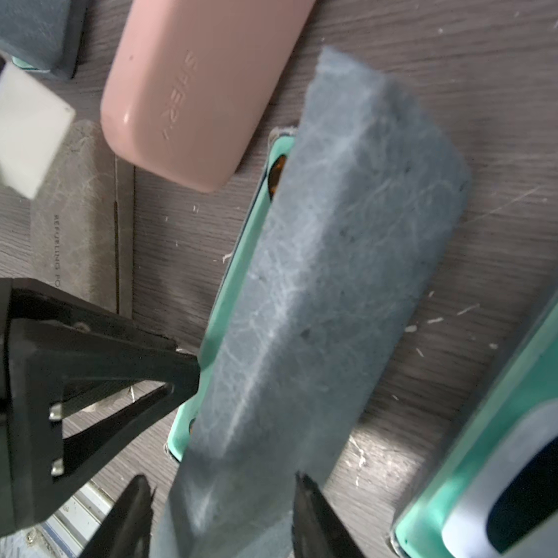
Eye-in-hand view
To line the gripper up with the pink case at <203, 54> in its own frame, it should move 1.1 cm left and 10.9 cm up.
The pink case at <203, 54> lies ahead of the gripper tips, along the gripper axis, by 8.9 cm.
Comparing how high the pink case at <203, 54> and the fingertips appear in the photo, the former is higher.
